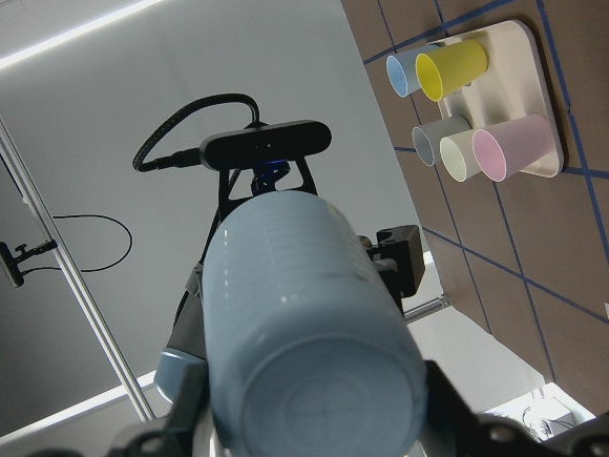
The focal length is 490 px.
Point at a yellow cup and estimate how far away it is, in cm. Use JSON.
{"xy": [444, 69], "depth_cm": 72.7}
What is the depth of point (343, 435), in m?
0.14
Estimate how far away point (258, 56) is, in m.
2.27
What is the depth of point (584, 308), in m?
0.76
